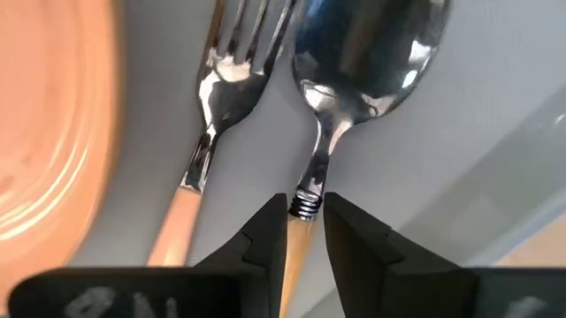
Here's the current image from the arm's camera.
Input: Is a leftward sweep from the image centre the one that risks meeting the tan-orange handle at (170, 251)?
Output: yes
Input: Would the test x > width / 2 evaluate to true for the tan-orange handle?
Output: no
